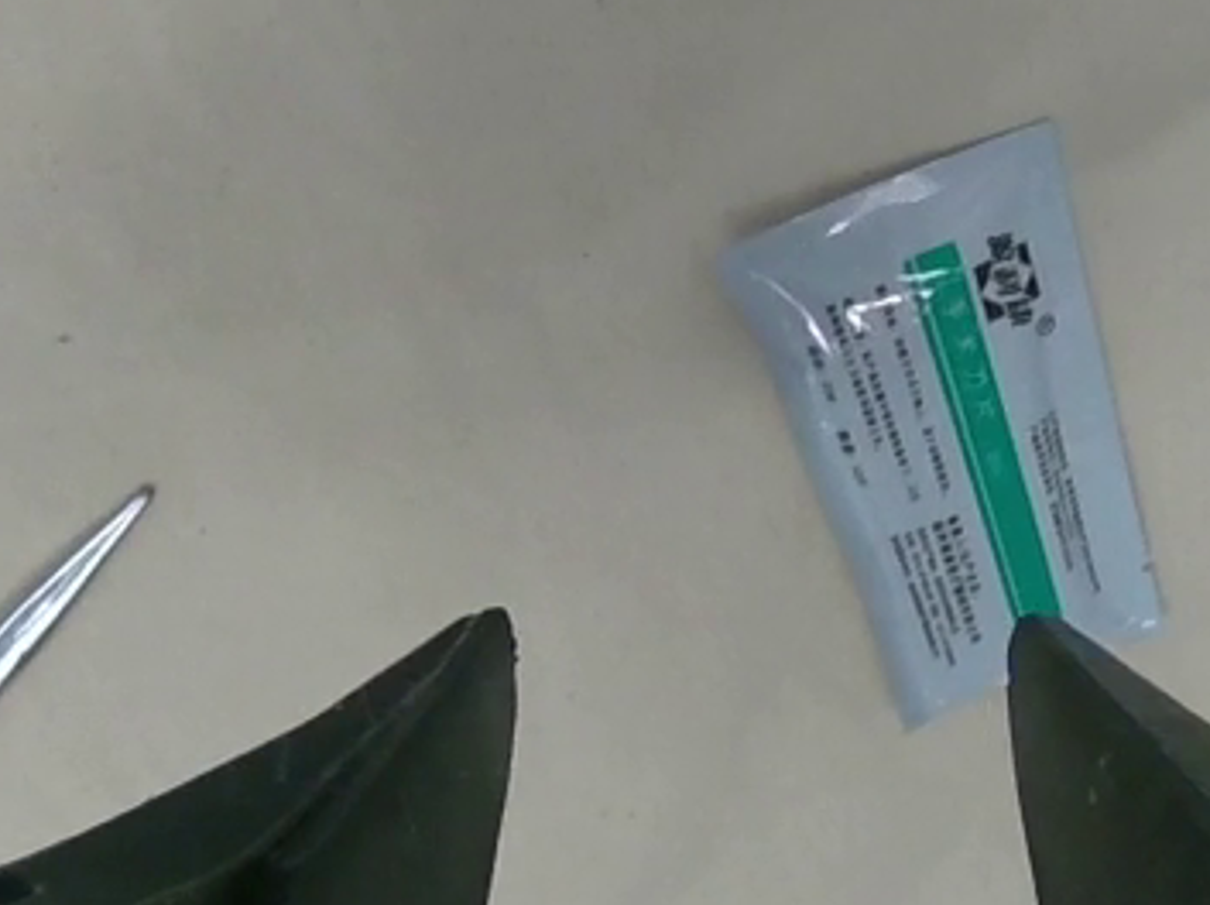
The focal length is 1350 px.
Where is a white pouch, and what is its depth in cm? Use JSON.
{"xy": [923, 310], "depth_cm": 19.8}
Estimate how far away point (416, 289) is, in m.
0.18
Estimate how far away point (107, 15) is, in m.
0.16
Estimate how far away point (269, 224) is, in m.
0.18
